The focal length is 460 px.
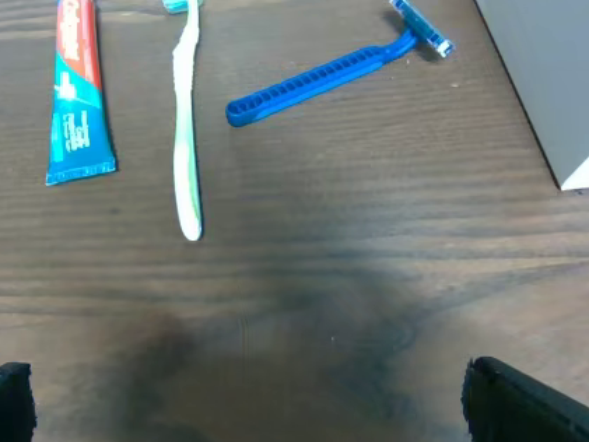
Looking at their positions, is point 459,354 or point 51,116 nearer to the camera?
point 459,354

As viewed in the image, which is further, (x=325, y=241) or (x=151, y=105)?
(x=151, y=105)

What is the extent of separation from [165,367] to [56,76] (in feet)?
0.54

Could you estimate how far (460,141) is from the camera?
0.22 meters

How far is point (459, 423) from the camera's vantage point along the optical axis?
16.4 centimetres

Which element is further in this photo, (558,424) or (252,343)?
(252,343)

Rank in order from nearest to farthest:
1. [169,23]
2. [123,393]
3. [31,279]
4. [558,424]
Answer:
[558,424] → [123,393] → [31,279] → [169,23]

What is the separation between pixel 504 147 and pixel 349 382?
0.13 m

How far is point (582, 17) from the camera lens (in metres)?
0.18

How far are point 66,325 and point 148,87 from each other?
0.432 ft

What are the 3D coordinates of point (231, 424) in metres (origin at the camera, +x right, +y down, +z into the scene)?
(-0.023, 0.074, 0.163)

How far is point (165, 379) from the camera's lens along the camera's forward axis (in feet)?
0.56

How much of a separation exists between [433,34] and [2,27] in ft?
0.84

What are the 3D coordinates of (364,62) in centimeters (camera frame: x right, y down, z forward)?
(3.4, -8.0, 23.5)

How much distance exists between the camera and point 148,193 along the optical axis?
0.21 meters

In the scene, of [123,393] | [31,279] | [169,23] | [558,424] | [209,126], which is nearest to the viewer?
[558,424]

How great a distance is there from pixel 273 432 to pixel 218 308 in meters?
0.05

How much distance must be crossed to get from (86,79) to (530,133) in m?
0.22

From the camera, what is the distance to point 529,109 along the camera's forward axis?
222mm

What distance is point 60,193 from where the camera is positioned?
0.21 metres

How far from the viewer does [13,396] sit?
0.09 metres

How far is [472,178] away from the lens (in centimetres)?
21.0

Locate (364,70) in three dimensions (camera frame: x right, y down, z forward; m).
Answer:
(0.034, -0.076, 0.236)
